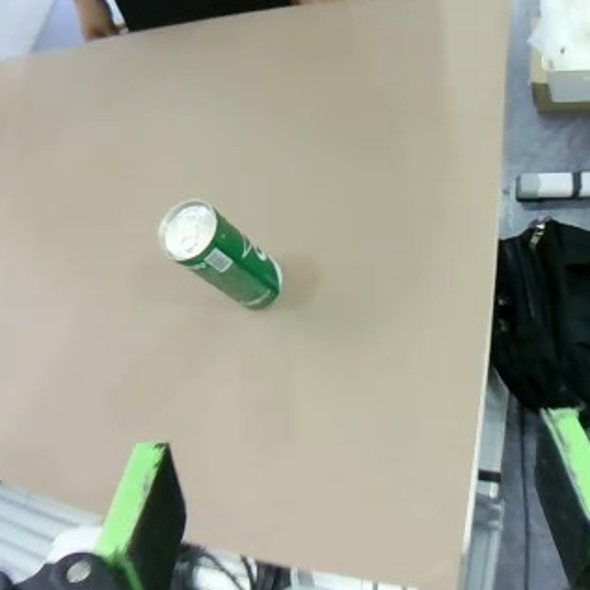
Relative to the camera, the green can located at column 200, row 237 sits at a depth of 52 cm.
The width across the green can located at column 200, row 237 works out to 5 cm.
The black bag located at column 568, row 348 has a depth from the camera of 105 cm.
